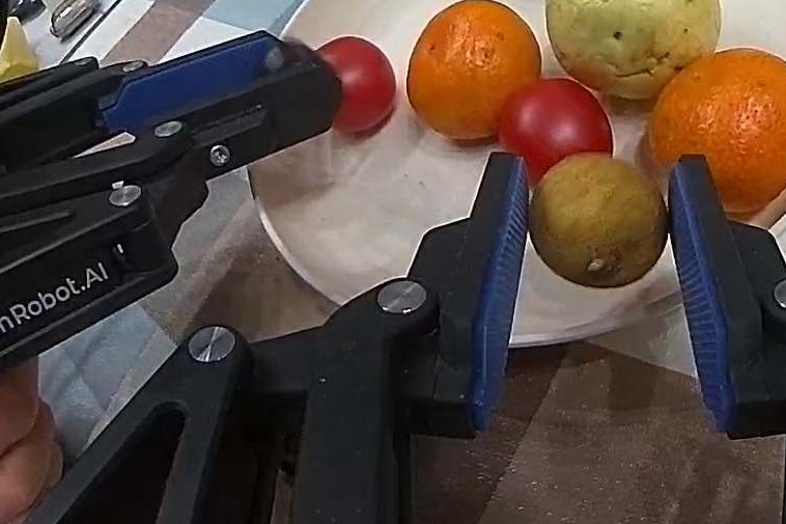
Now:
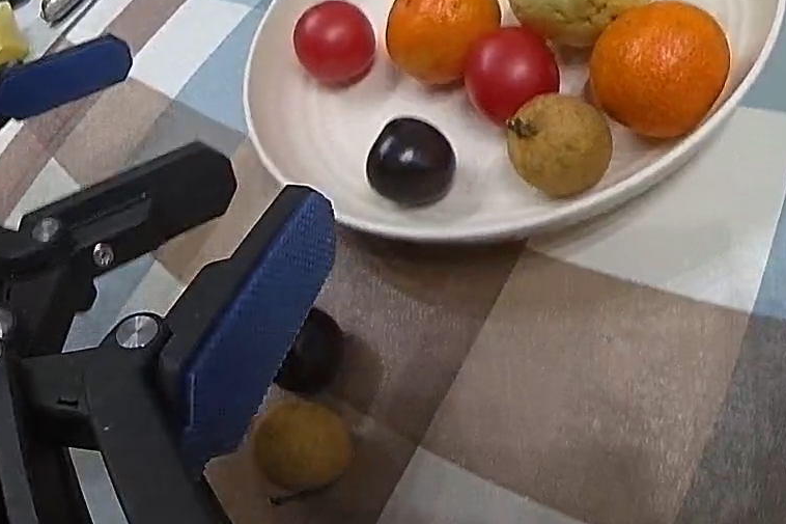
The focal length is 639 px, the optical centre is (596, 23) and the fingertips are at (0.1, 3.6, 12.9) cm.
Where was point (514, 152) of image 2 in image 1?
[564, 234]
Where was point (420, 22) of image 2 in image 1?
[446, 73]
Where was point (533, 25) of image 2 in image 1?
[580, 76]
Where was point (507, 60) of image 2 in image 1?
[551, 120]
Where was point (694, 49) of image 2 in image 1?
[779, 114]
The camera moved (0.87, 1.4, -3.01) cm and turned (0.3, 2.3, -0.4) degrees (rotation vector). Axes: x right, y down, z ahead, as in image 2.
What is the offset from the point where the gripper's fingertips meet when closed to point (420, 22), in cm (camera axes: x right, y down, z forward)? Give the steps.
Same point in image 1: (446, 73)
Lens distortion: small
Without the rotation = (446, 73) rotated by (-0.3, -2.3, 0.4) degrees = (418, 76)
Parallax in y = 76 - 22 = 54 px
Pixels from centre = 76 - 23 = 53 px
Depth = (focal length × move down - pixels from centre × move ahead) / parallax = (639 × 1.4 - 53 × (-3.01)) / 54 = (894.6 - (-159.53)) / 54 = 1054.13 / 54 = 19.5 cm
Right of the camera = (x - centre x) × depth / focal length = (420 - 596) × 19.5 / 639 = -5.4 cm
Down from the camera = (y - centre y) × depth / focal length = (22 - 23) × 19.5 / 639 = 0.0 cm
From the fingertips = (right, down, depth) - fingertips = (-5.4, 0.0, 19.5) - (0.1, 3.6, 12.9) = (-5.5, -3.6, 6.6) cm
Is that point where the fingertips would close? no
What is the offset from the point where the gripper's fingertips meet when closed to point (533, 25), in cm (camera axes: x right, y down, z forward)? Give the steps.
Same point in image 1: (580, 76)
Lens distortion: small
Without the rotation = (580, 76) rotated by (-0.3, -2.3, 0.4) degrees = (554, 79)
Parallax in y = 79 - 25 = 54 px
Pixels from centre = 79 - 23 = 56 px
Depth = (focal length × move down - pixels from centre × move ahead) / parallax = (639 × 1.4 - 56 × (-3.01)) / 54 = (894.6 - (-168.56)) / 54 = 1063.16 / 54 = 19.7 cm
Right of the camera = (x - centre x) × depth / focal length = (533 - 596) × 19.7 / 639 = -1.9 cm
Down from the camera = (y - centre y) × depth / focal length = (25 - 23) × 19.7 / 639 = 0.1 cm
From the fingertips = (right, down, depth) - fingertips = (-1.9, 0.1, 19.7) - (0.1, 3.6, 12.9) = (-2.0, -3.5, 6.8) cm
Is that point where the fingertips would close? no
